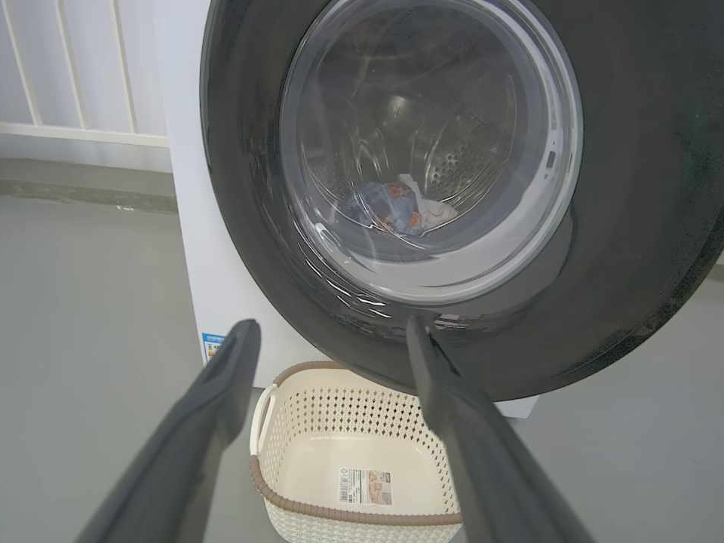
### What is the distance between the camera and the point at x=353, y=100?
[1] 0.970m
[2] 2.119m
[3] 0.203m
[4] 0.444m
4

### Camera-to-point at x=279, y=406 range?
[1] 0.514m
[2] 0.286m
1

### I'm trying to figure out how much farther back the point at x=12, y=372 is than the point at x=250, y=250. Any idea?
[1] 0.467m
[2] 0.151m
[3] 0.266m
[4] 0.086m
2

### The point at x=504, y=98 and the point at x=168, y=330: which is further from the camera?
[1] the point at x=504, y=98
[2] the point at x=168, y=330
2

### How far does the point at x=243, y=219 lie from the point of view of this shot?
[1] 0.232m
[2] 0.447m
[3] 0.860m
2

### how far the point at x=243, y=219 from the point at x=279, y=406
[1] 0.818m
[2] 0.464m
[3] 0.263m
3

### How far off is the point at x=353, y=100 from the point at x=168, y=330?
[1] 0.605m
[2] 0.133m
[3] 0.283m
1

